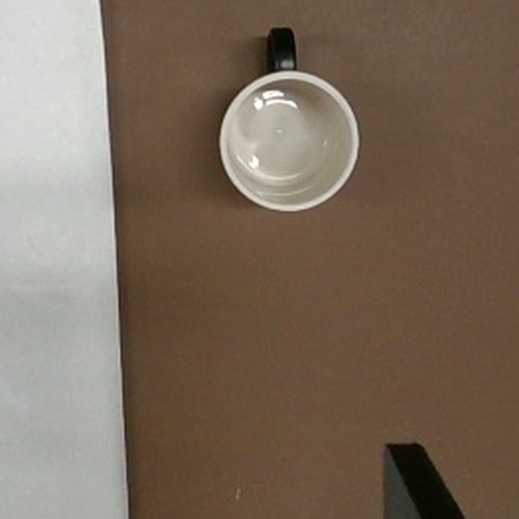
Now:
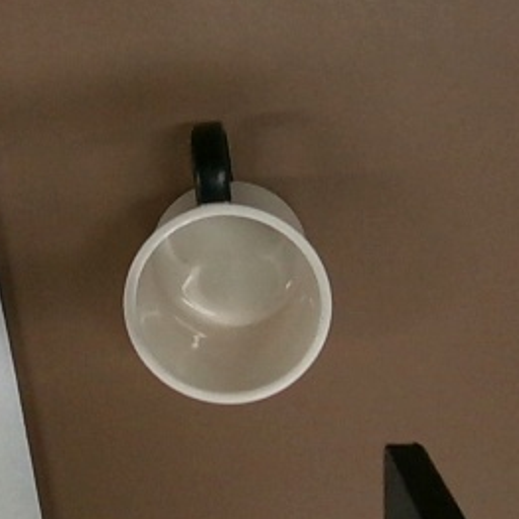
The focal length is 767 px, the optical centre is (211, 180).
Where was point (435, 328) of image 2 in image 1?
[419, 200]
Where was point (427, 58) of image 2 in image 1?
[427, 5]
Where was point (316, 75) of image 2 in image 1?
[352, 11]
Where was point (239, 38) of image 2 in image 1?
out of view
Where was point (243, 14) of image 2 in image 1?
out of view
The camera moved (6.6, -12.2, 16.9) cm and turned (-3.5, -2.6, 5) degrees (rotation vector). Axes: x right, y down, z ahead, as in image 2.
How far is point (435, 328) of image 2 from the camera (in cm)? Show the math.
Match in image 1: (419, 200)
Lens distortion: small
Corrected for the turn = (419, 200) rotated by (3.5, 2.6, -5) degrees = (456, 133)
Shift in y = 133 - 328 = -195 px
Pixels from centre = 133 - 180 = -47 px
Depth = (focal length * move down - pixels from centre * move ahead) / shift = (767 * (-12.2) - (-47) * 16.9) / (-195) = (-9357.4 - (-794.3)) / (-195) = -8563.1 / (-195) = 43.9 cm
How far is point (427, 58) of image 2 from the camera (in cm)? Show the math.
Match in image 1: (427, 5)
Lens distortion: small
Corrected for the turn = (427, 5) rotated by (3.5, 2.6, -5) degrees = (450, -68)
Shift in y = -68 - 58 = -126 px
Pixels from centre = -68 - 180 = -248 px
Depth = (focal length * move down - pixels from centre * move ahead) / shift = (767 * (-12.2) - (-248) * 16.9) / (-126) = (-9357.4 - (-4191.2)) / (-126) = -5166.2 / (-126) = 41.0 cm
